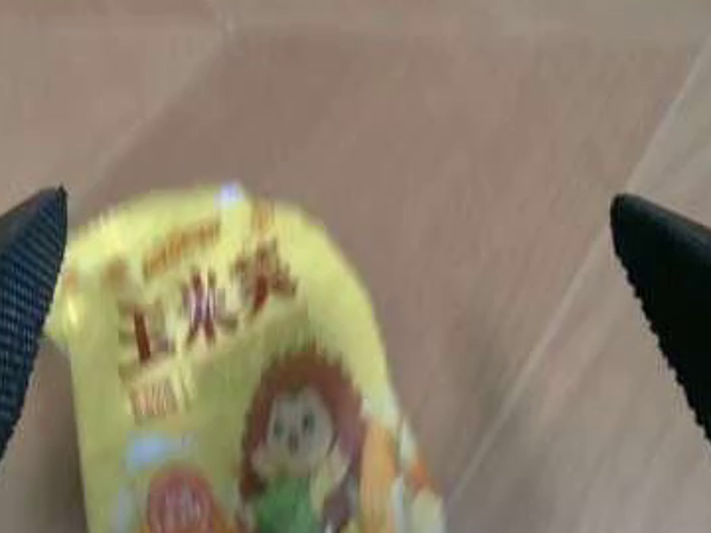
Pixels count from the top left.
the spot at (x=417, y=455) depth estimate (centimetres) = 21.3
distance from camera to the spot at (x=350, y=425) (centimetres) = 20.3
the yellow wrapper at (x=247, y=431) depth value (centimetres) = 19.2
